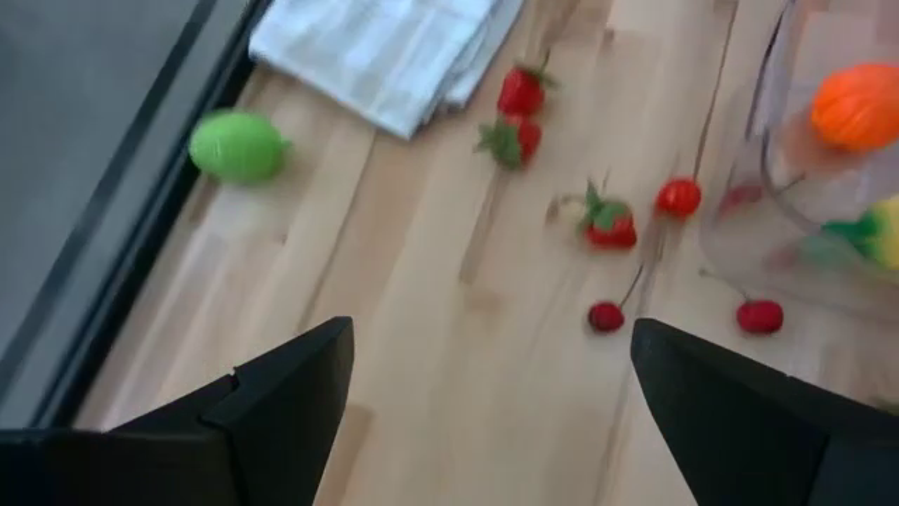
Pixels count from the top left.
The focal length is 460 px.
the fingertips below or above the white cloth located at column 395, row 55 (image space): below
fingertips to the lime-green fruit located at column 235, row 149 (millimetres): 293
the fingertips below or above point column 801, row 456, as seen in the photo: above
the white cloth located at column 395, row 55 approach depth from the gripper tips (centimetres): 30.0
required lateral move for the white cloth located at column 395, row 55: left
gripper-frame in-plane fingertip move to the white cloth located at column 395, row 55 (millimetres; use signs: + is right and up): [-57, 87]
